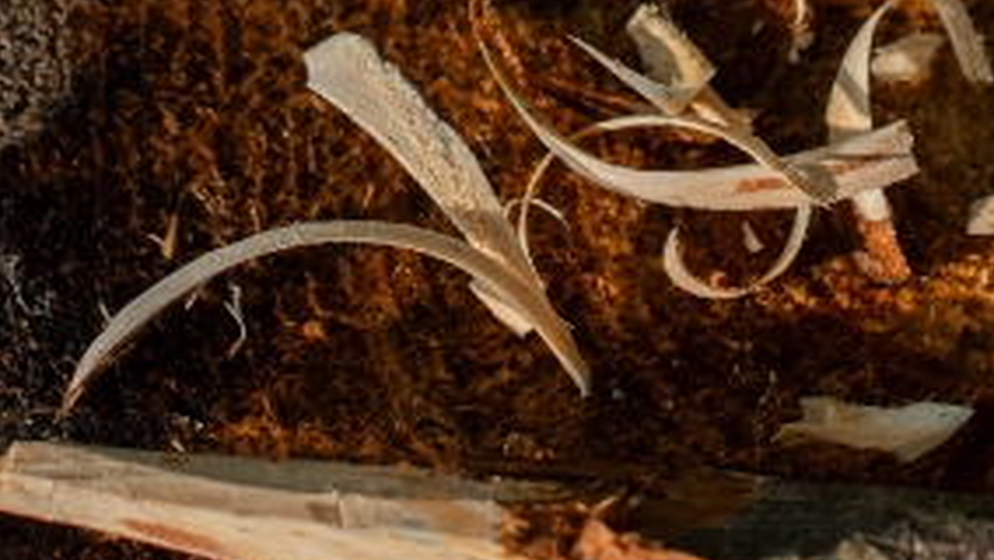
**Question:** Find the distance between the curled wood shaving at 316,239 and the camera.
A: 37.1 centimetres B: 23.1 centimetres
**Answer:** A: 37.1 centimetres

